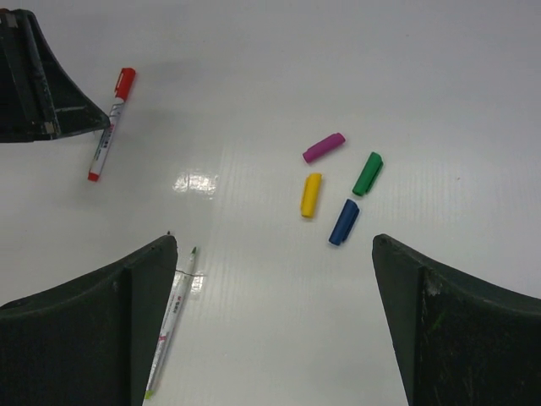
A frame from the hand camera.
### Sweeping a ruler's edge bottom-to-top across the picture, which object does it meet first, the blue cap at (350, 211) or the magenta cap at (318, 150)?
the blue cap

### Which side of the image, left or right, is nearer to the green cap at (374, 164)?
right

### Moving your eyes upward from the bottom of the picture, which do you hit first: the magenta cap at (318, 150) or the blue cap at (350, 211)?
the blue cap

